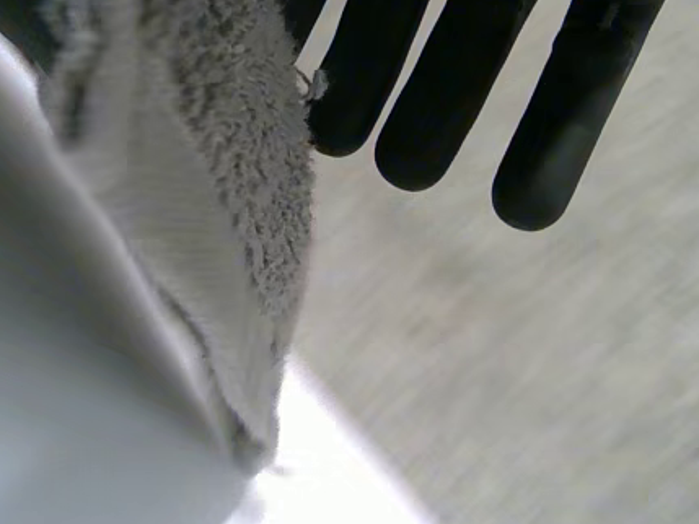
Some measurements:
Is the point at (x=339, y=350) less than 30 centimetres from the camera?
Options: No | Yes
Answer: No
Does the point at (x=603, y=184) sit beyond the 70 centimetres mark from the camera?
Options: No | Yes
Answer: No
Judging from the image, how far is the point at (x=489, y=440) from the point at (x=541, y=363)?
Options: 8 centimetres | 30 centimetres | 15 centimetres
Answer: 8 centimetres
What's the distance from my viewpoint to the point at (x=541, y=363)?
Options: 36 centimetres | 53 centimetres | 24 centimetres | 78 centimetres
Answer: 53 centimetres
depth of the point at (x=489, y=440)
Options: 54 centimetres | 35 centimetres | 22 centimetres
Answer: 54 centimetres
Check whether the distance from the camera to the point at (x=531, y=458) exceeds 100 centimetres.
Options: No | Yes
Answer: No
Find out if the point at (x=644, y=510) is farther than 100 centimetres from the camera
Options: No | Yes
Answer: No
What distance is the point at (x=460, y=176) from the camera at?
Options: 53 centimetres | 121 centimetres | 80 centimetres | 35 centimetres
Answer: 53 centimetres
